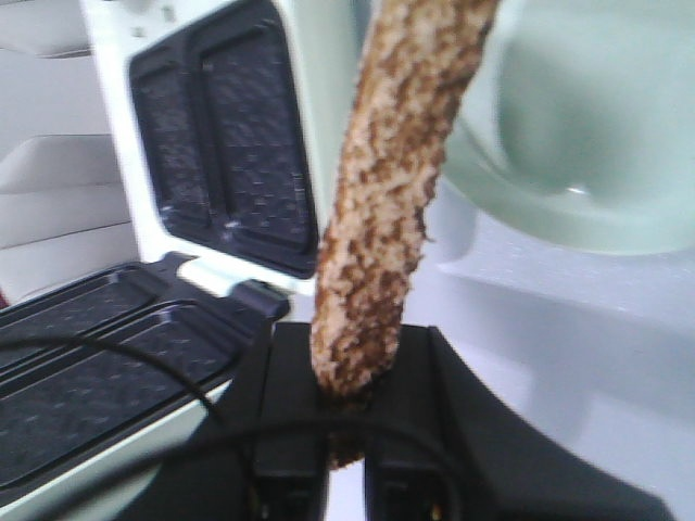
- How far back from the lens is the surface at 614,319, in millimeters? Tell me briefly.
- The surface at 614,319 appears at a camera distance of 202 mm.
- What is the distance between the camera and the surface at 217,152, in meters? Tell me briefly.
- Measured from the camera, the surface at 217,152 is 0.322 m away.
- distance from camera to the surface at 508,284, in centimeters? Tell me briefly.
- From where the picture was taken, the surface at 508,284 is about 23.8 cm away.
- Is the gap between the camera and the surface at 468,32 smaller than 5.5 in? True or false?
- True
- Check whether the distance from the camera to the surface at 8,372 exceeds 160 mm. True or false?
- True
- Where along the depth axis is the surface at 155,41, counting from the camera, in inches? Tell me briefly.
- From the lens, the surface at 155,41 is about 13.9 in away.
